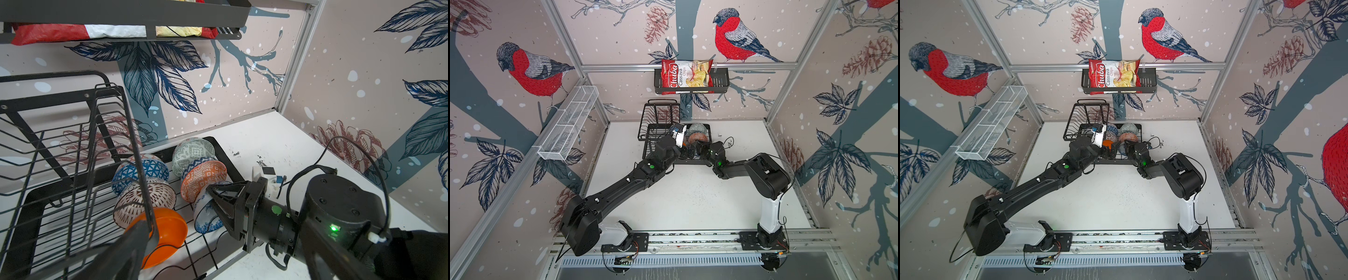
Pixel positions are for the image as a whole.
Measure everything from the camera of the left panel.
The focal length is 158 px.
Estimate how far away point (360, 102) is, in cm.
53.4
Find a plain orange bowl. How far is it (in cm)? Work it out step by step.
Pixel: (166, 232)
Edge pixels: (161, 262), (172, 210)
Apparent size = sqrt((172 - 161)^2 + (262 - 210)^2) = 53 px
Actual size ≈ 9.7 cm
Depth = focal length * actual size / apparent size = 158 * 9.7 / 53 = 28.9 cm
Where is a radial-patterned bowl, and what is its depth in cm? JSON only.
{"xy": [161, 196], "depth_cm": 32.2}
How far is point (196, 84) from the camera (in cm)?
53.5
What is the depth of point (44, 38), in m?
0.200
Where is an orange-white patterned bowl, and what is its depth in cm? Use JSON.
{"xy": [204, 179], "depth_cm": 34.4}
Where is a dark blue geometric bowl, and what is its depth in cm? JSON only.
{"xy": [157, 170], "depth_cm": 34.9}
